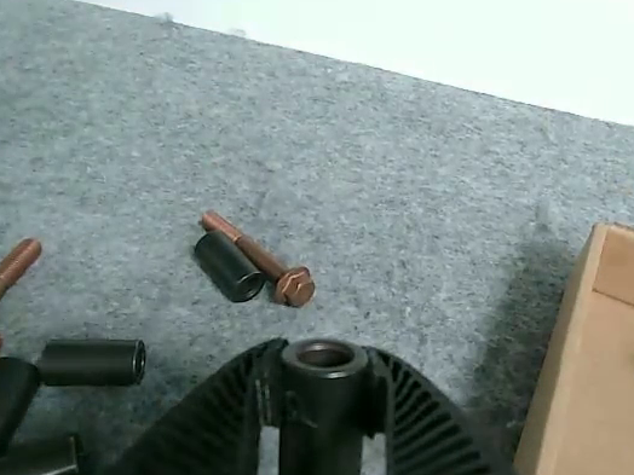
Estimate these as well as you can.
What's the depth of the upright black sleeve at (317, 435) in this frame? Use centimetres. Tell me briefly.
Answer:
11.3 cm, roughly.
Distance of pixel (313, 297) from the lens? Use centimetres. Tell me briefly.
Answer:
Approximately 25.4 cm.
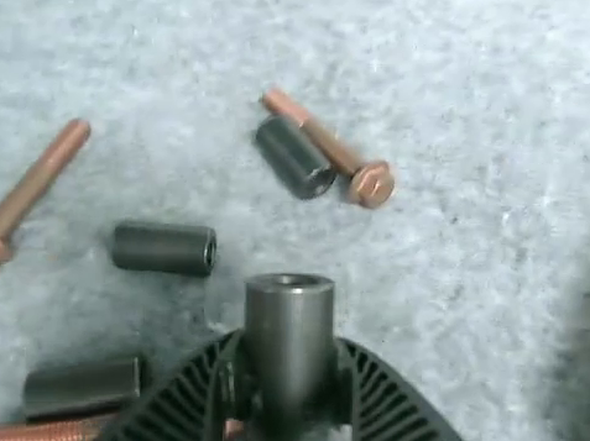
What's the depth of pixel (473, 236) in this frame? Use centimetres. Tell me briefly.
Answer:
21.2 cm, roughly.
Distance of pixel (516, 173) from the lens? Use centimetres. Tell me briefly.
Answer:
Approximately 23.0 cm.
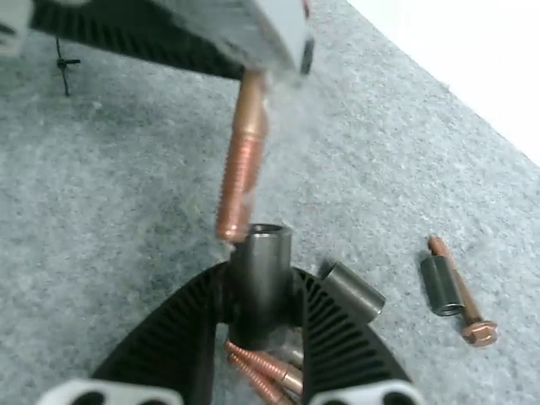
What's the depth of the dark sleeve at (262, 256) in this frame? Use centimetres. Tell me briefly.
Answer:
11.2 cm, roughly.
Distance of the tabletop at (93, 219) from the lens? Use centimetres. Tell me briefly.
Answer:
Approximately 19.1 cm.
